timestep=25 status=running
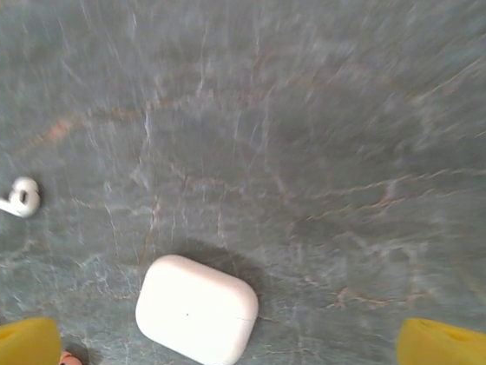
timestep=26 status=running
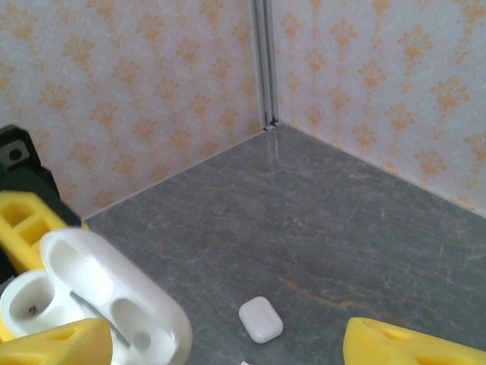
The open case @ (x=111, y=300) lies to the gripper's left.
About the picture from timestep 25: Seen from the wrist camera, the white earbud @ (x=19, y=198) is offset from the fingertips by 4.9 in to the left.
